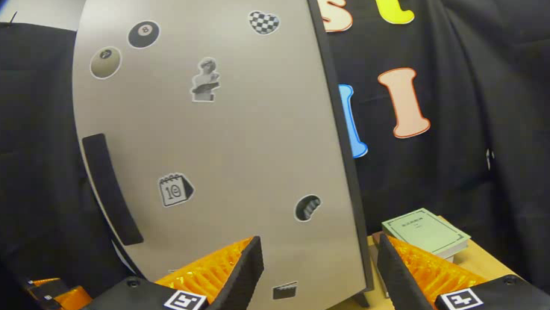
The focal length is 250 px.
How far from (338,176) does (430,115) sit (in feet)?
2.24

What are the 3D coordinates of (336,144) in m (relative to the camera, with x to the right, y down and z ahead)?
(0.093, -0.018, 0.357)

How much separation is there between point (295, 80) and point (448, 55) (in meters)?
0.84

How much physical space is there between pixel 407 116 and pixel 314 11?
65.2 cm

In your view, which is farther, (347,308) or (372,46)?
(372,46)

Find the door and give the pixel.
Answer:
[213,129]

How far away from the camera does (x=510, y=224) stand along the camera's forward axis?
576 mm

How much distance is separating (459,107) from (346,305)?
884mm

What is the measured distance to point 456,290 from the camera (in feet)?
0.19

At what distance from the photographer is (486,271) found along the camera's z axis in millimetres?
363

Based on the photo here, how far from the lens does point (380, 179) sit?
838 mm

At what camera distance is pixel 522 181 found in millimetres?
517

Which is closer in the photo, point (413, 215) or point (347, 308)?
point (347, 308)

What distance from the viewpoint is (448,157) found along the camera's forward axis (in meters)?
0.76

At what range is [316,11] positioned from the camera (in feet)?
1.05

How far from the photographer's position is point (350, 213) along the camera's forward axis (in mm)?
379

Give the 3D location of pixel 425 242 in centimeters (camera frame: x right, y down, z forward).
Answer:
(38.6, 27.7, 51.1)

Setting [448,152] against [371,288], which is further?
[448,152]
